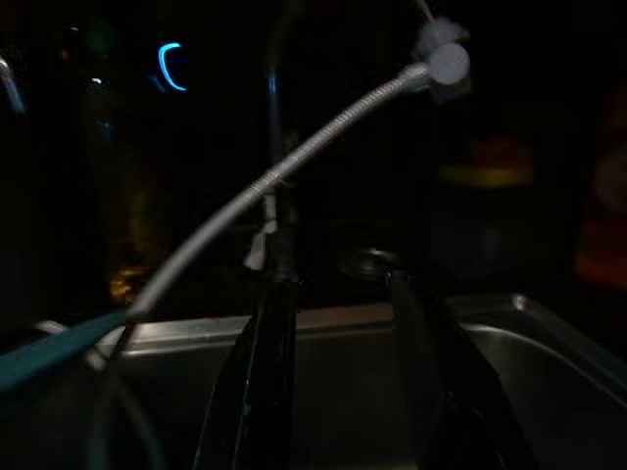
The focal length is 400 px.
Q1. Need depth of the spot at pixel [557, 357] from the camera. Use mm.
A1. approx. 345 millimeters

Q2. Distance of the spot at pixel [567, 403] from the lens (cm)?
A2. approx. 32.7 centimeters

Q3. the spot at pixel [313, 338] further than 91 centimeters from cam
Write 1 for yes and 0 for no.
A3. 0

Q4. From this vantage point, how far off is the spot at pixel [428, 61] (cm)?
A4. approx. 27.9 centimeters

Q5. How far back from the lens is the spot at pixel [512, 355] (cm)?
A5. approx. 37.0 centimeters

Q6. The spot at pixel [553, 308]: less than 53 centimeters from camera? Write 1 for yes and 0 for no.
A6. 1

